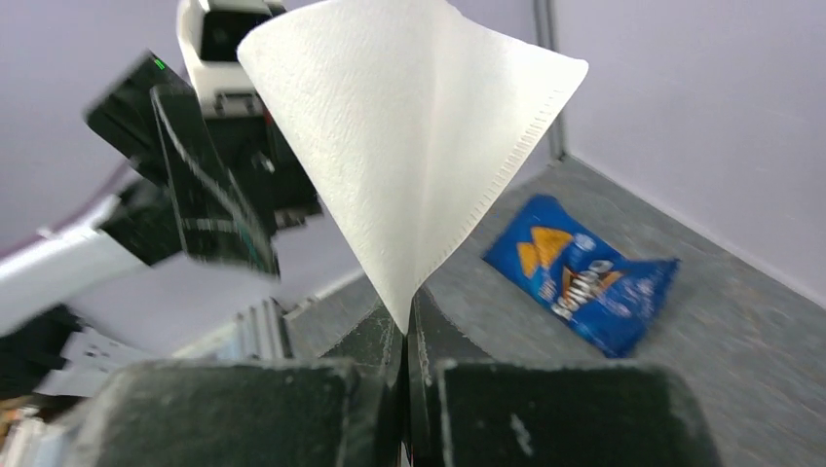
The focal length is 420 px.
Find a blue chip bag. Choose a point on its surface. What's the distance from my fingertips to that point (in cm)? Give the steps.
Where the fingertips would meet: pixel (405, 284), depth ≈ 14.9 cm
Blue chip bag: pixel (600, 289), depth ≈ 63.5 cm
Forward = object depth − fingertip depth = 63.5 − 14.9 = 48.6 cm
Right of the fingertips ≈ 28.9 cm
Down from the fingertips ≈ 6.6 cm
Total distance = √(forward² + right² + down²) = √(48.6² + 28.9² + 6.6²) = 56.9 cm
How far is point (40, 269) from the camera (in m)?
0.36
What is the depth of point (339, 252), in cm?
91.0
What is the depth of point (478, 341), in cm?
67.8
